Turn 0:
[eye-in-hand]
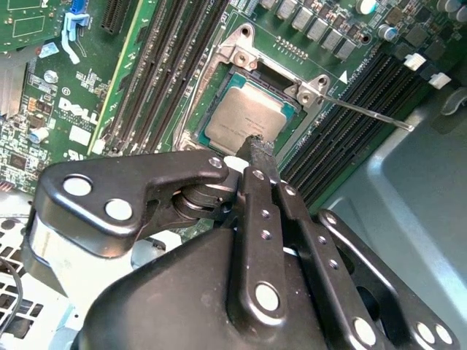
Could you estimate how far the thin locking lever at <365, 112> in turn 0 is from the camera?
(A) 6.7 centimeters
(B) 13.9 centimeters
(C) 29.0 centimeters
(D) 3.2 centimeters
(B)
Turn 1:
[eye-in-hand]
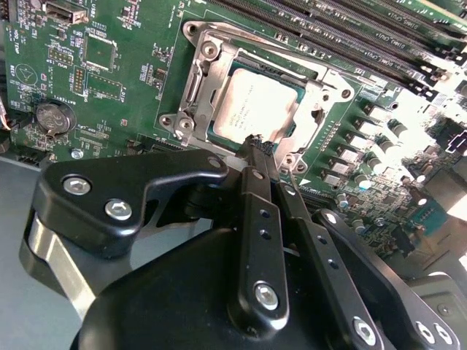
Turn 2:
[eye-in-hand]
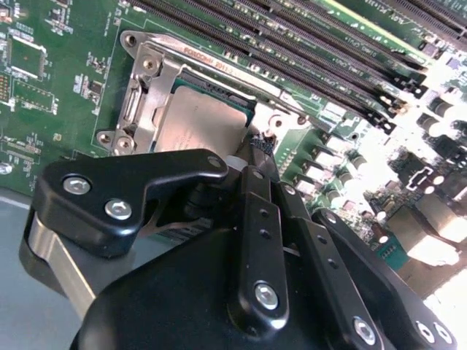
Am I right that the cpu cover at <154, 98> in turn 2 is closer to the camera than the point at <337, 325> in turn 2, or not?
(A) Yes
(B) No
(B)
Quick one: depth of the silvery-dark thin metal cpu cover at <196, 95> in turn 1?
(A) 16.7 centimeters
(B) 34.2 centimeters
(A)
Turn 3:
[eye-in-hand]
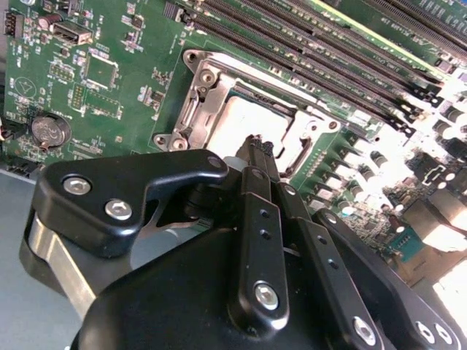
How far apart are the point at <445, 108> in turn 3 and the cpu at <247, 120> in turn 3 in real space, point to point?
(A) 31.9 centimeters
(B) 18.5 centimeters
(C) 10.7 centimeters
(C)
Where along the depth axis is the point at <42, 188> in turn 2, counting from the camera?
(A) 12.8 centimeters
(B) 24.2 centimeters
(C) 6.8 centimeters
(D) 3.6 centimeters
(C)
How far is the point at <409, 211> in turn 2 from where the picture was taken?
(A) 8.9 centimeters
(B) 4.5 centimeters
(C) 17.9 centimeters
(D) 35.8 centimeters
(C)
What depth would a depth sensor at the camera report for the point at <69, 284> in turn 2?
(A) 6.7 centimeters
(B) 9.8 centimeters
(A)
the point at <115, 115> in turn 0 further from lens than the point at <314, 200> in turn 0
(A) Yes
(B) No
(B)
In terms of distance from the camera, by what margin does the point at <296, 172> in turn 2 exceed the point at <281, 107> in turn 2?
2.3 centimeters
